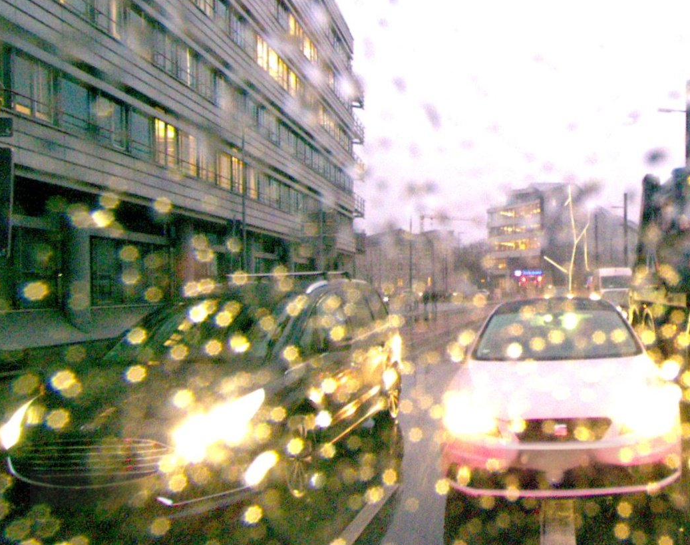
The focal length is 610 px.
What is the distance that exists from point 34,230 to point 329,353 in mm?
15798

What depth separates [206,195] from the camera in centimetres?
2586

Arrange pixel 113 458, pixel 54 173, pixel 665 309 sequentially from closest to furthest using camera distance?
1. pixel 113 458
2. pixel 665 309
3. pixel 54 173

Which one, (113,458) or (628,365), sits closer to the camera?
(113,458)

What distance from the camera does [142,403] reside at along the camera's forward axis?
183 inches

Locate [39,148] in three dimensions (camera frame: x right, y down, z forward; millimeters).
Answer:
(-6891, -2973, 17859)

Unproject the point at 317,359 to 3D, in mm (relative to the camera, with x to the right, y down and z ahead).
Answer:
(-159, 720, 5274)

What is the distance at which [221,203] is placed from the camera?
27.0 m

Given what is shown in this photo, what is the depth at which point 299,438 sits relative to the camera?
195 inches

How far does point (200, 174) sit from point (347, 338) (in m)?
20.6

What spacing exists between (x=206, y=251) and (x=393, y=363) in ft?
73.3

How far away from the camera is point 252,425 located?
14.3 ft

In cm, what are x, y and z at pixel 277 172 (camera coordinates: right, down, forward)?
(-297, -513, 3417)

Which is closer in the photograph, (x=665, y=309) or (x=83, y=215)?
(x=665, y=309)

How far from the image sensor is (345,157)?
47.4 metres

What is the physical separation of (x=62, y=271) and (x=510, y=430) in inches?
731

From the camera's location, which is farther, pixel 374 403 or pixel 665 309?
pixel 665 309

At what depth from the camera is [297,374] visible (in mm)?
5196

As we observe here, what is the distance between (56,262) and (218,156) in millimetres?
8836

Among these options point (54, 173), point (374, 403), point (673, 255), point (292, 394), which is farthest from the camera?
point (54, 173)

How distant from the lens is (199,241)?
2834cm

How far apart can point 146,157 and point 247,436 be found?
2013cm

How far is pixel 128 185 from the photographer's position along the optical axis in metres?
21.2
